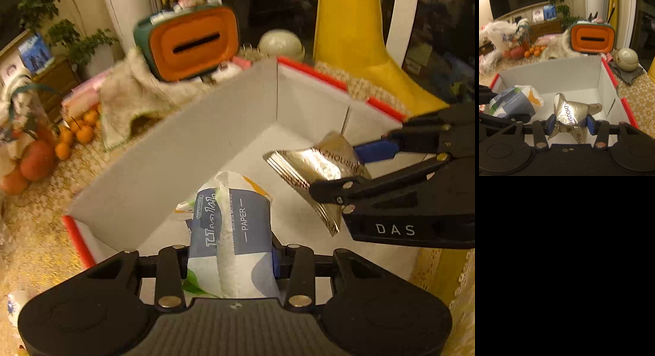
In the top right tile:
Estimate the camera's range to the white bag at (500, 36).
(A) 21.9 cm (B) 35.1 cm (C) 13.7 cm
(B)

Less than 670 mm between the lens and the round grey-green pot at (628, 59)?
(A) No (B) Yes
(B)

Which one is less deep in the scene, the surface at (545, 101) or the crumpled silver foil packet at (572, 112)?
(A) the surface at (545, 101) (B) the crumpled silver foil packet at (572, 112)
(B)

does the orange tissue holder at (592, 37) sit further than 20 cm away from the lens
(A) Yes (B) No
(A)

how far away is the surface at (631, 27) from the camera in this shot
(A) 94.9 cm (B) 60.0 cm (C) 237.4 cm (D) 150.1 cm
(A)

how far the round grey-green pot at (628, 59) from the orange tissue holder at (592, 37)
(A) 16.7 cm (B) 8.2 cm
(A)

